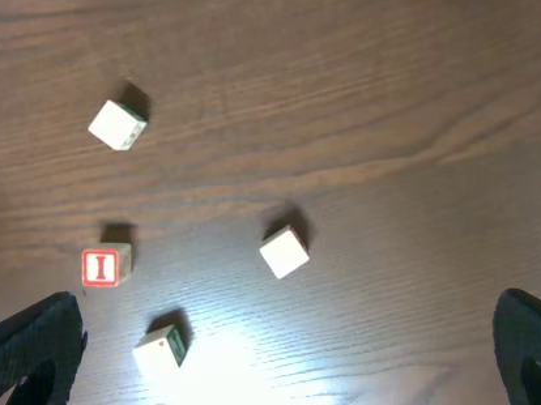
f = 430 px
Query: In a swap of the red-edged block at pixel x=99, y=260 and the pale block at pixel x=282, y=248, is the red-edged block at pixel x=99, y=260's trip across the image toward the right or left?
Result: right
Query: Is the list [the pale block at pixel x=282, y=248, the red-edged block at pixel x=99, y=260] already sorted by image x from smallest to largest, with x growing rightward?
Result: no
